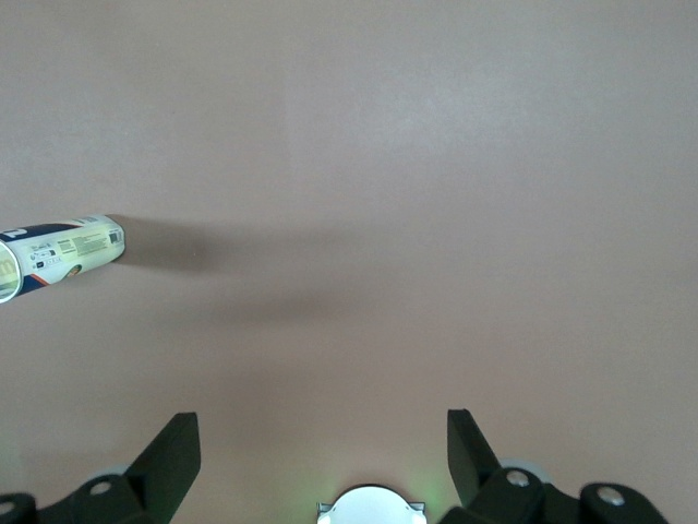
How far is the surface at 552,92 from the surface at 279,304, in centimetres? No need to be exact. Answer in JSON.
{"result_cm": 49}
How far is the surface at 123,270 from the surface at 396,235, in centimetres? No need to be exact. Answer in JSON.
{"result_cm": 42}
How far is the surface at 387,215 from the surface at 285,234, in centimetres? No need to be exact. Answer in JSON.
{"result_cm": 15}
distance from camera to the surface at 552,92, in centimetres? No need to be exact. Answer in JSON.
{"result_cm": 56}
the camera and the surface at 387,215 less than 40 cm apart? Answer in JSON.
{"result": false}
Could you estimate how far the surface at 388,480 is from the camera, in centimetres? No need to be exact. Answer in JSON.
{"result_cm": 72}
